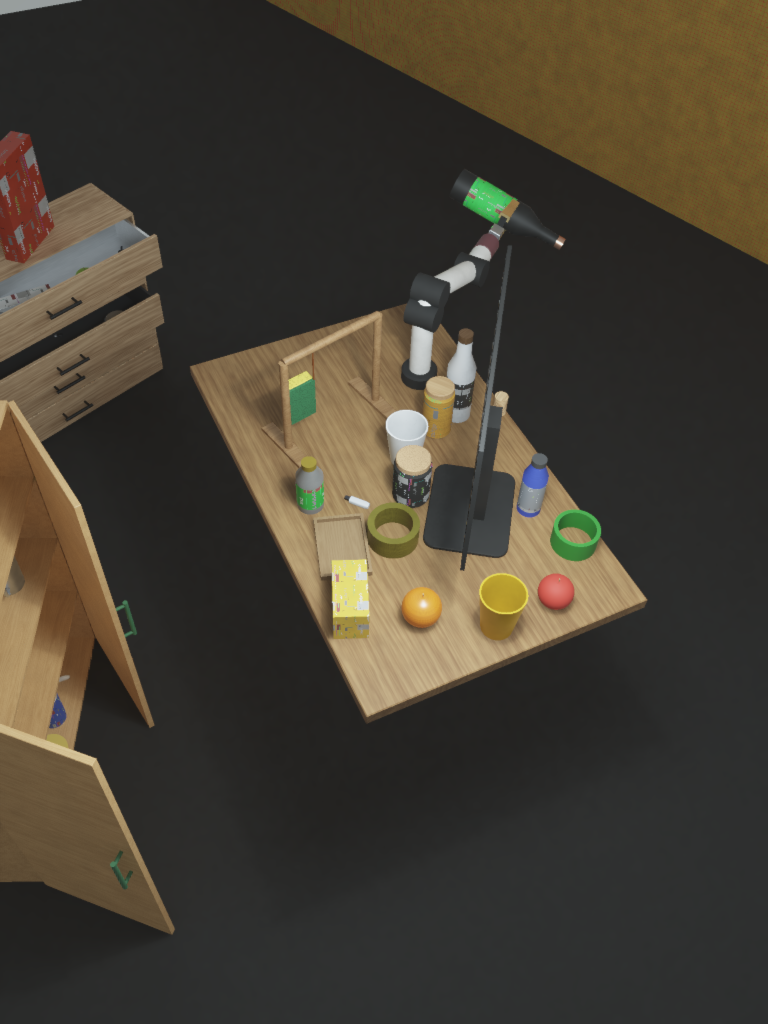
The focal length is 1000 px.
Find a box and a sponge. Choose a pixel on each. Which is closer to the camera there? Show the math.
Box: pixel (350, 599), depth ≈ 180.6 cm
Sponge: pixel (302, 397), depth ≈ 203.8 cm
Depths: 180.6 < 203.8
Answer: box
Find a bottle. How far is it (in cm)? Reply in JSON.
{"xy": [309, 486], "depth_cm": 195.0}
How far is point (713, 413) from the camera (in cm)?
348.1
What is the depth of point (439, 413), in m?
2.09
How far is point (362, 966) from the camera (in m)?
2.33
